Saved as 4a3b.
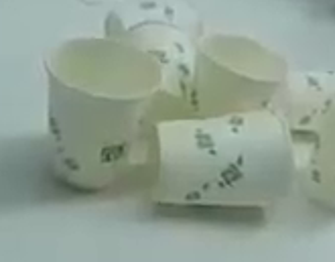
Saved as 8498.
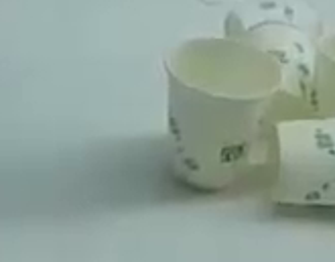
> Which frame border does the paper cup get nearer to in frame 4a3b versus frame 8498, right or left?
left
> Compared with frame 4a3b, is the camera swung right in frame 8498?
no
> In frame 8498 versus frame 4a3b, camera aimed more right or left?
left
